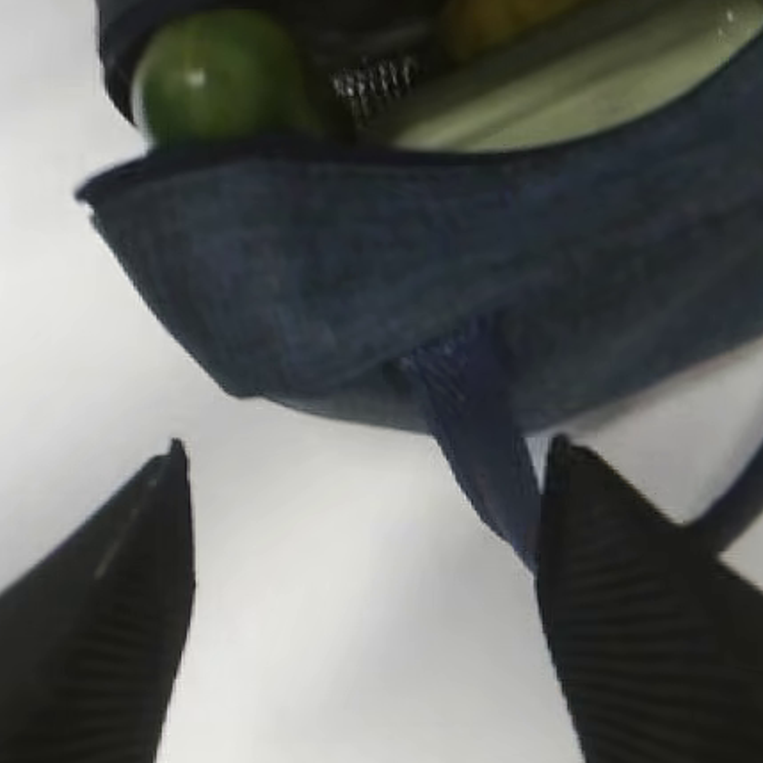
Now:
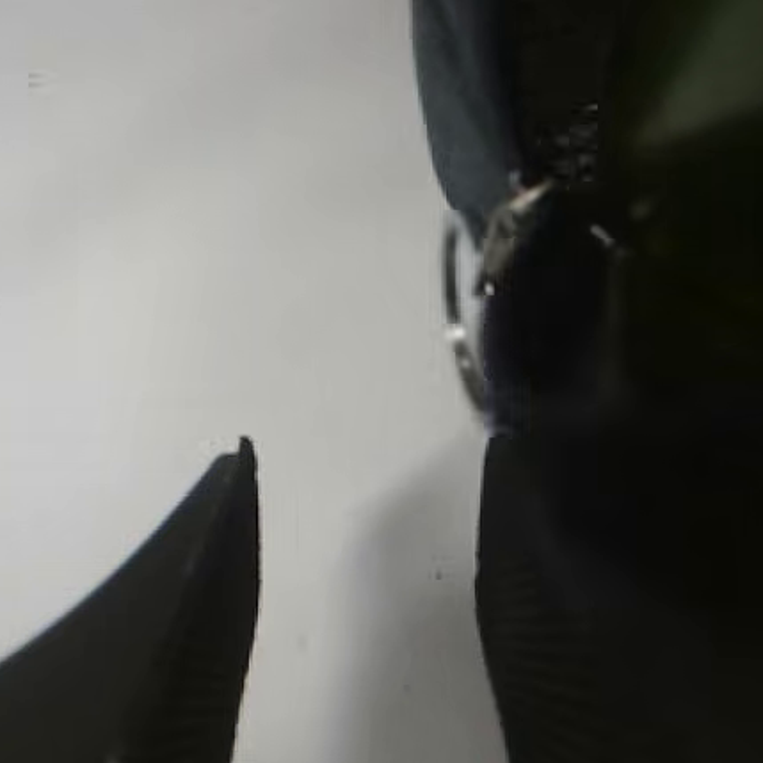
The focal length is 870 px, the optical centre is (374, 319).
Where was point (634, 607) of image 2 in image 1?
on the gripper
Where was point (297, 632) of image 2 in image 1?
[93, 369]
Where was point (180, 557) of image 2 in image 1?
on the gripper
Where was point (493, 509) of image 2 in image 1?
on the gripper
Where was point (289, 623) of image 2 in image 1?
[88, 365]
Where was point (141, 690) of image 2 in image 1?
on the gripper
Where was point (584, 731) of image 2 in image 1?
on the gripper
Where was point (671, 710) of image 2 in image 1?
on the gripper
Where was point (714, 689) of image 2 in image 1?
on the gripper
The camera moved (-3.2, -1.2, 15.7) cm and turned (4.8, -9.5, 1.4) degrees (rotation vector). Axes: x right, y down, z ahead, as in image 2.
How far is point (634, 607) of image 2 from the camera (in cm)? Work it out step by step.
Match in image 1: it moves with the camera, so can't triangulate
Estimated depth: about 7.9 cm
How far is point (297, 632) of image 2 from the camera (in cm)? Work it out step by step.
Match in image 1: (93, 369)
Lens distortion: small
With the camera's turn undone = (93, 369) rotated by (-4.8, 9.5, -1.4) degrees = (246, 444)
Shift in y = 444 - 632 = -188 px
Pixels from centre = 444 - 319 = 125 px
Depth = (focal length * move down - pixels from centre * move ahead) / shift = (870 * (-1.2) - 125 * 15.7) / (-188) = (-1044 - 1962.5) / (-188) = -3006.5 / (-188) = 16.0 cm
